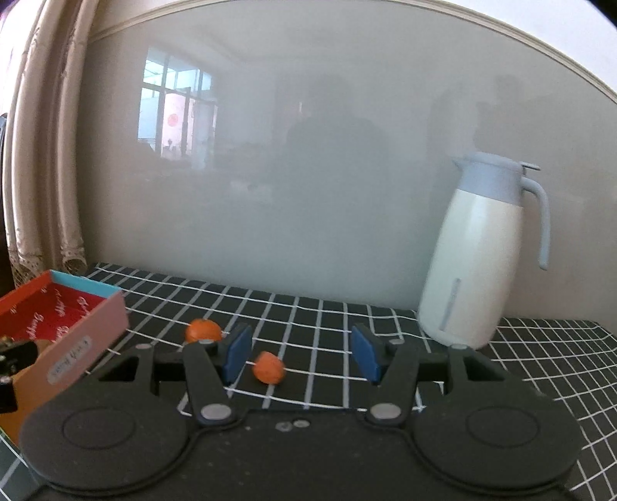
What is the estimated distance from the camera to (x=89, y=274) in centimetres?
43.1

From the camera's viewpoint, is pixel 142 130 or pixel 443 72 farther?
pixel 142 130

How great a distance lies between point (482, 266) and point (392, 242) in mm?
156

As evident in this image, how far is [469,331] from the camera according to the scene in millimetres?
326

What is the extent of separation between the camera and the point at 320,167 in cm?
41.1

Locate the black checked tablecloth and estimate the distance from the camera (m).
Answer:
[328,320], 0.401 m

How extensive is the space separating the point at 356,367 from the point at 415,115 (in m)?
0.360

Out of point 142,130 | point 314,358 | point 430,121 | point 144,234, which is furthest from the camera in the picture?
point 144,234

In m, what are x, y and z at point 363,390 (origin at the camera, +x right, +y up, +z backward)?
(0.062, -0.134, -0.276)

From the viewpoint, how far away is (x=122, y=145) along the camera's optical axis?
1.423 feet

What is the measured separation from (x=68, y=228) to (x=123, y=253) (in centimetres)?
14.5

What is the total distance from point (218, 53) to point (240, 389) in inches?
19.19

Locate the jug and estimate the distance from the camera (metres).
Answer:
[478,254], 0.304 metres

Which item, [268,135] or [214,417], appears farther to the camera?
[268,135]

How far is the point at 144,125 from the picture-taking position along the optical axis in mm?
418

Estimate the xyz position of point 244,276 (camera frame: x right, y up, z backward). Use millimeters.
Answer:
(-103, -24, -483)

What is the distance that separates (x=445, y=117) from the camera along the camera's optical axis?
357 millimetres

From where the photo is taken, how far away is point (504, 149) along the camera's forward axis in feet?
1.162

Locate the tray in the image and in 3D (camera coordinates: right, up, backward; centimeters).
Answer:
(83, 339), at (-22.9, -8.0, -22.5)

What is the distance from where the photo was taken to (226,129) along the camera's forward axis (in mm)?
408
